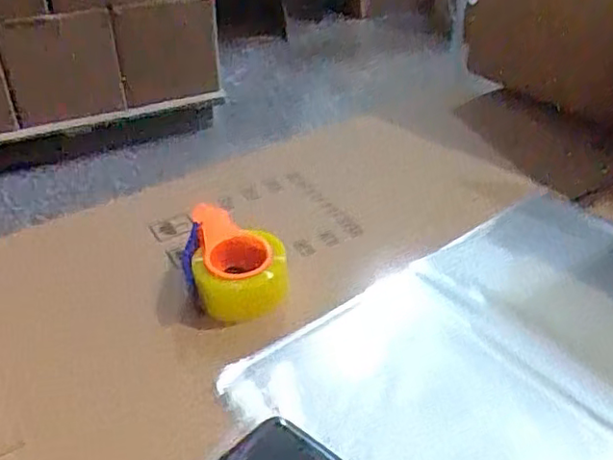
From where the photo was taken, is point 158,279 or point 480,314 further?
point 158,279

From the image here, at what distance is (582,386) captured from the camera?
2.112ft

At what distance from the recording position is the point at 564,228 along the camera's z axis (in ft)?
2.714

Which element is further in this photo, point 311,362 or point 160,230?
point 160,230

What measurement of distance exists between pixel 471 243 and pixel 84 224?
0.540 metres

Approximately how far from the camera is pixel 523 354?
2.244ft

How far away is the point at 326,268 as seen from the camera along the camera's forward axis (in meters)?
0.866

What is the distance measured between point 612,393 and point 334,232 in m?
0.388

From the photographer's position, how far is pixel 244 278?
72.1cm

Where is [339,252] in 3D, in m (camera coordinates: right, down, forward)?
(0.044, 0.031, 0.864)

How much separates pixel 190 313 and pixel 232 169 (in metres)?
0.332

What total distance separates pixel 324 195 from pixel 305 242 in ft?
0.325

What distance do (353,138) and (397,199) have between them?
0.499ft

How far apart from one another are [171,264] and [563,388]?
0.517m

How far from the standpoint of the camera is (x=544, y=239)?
0.816 meters

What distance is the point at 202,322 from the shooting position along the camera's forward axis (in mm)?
733

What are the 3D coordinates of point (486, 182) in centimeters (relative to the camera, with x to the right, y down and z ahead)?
(25.7, -6.8, 91.0)

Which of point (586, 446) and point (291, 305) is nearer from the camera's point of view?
point (586, 446)

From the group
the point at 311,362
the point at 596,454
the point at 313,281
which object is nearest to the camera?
the point at 596,454

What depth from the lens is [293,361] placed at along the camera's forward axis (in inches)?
26.36

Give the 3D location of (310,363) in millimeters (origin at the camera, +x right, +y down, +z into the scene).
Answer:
(4, 140, 667)

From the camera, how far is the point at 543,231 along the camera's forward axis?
2.706ft

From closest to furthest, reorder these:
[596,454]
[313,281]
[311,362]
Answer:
[596,454] → [311,362] → [313,281]
